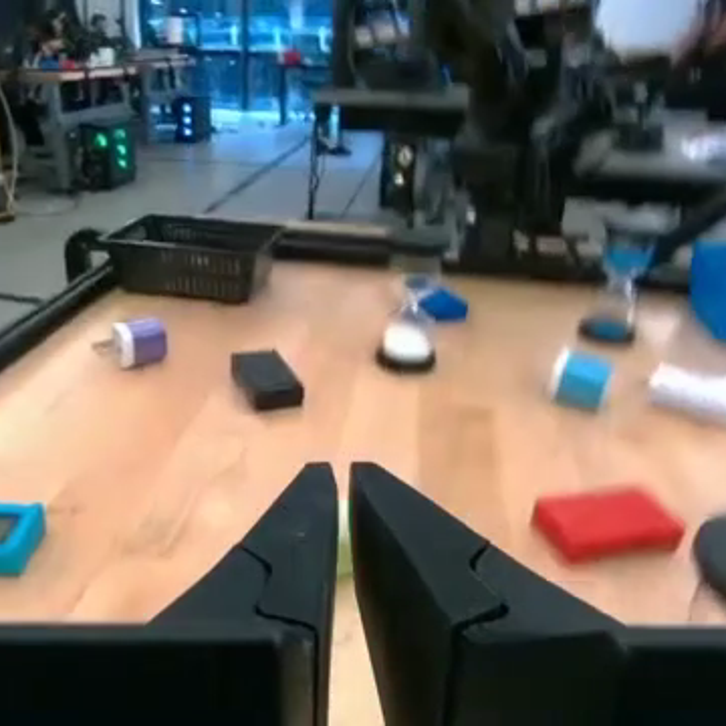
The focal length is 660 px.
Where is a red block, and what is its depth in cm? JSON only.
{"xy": [606, 523], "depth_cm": 31.4}
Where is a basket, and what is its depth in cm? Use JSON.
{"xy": [180, 255], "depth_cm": 59.2}
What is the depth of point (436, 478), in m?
0.370
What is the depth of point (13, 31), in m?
3.755
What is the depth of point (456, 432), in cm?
41.5
